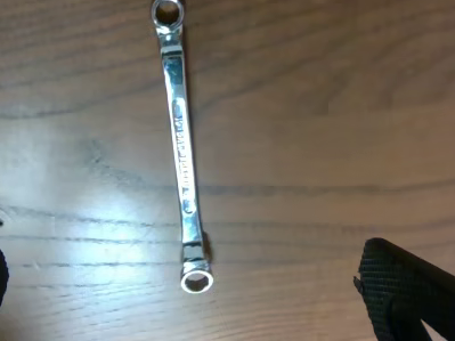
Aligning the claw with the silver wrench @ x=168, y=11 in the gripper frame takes 0.01 metres left and 0.05 metres up.
